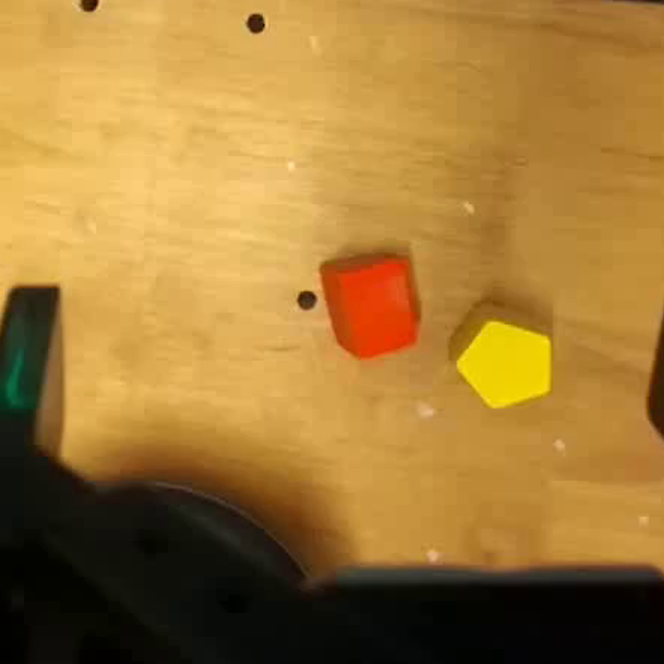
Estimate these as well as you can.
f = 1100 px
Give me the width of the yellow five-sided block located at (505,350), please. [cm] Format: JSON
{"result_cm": 4.0}

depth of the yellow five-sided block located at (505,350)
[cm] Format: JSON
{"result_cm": 47.8}

